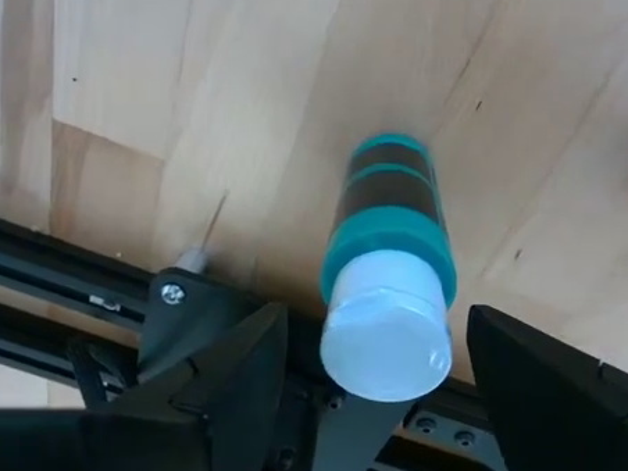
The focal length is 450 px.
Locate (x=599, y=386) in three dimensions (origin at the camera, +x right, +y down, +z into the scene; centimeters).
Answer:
(4.2, 2.2, 6.3)

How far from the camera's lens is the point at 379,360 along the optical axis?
0.089m

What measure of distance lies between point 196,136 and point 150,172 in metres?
0.027

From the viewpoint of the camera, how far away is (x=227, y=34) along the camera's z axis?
6.24 inches

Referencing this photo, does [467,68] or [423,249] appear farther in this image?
[467,68]

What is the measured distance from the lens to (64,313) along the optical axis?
235 millimetres

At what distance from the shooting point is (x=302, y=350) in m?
0.192

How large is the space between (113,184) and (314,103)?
0.309ft

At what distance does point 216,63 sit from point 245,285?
0.098m

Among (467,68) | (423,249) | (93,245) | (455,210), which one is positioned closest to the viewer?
(423,249)

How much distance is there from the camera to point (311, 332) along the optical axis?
19.0 cm

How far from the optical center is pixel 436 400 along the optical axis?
20.5cm

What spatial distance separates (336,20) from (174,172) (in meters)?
0.088

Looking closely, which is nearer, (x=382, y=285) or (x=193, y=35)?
(x=382, y=285)

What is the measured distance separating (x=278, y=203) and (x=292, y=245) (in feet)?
0.067

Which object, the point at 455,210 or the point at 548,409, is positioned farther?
the point at 455,210

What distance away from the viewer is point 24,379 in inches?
10.53

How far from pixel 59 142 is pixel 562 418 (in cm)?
19.9

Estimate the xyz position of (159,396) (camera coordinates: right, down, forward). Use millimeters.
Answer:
(-21, 22, 62)

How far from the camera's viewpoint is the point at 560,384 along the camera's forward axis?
0.217 ft

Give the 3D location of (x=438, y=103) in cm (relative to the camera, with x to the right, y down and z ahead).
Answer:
(4.4, -4.7, 15.9)

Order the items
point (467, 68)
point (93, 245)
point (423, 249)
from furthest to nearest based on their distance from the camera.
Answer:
point (93, 245) → point (467, 68) → point (423, 249)

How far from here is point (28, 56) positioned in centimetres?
17.3
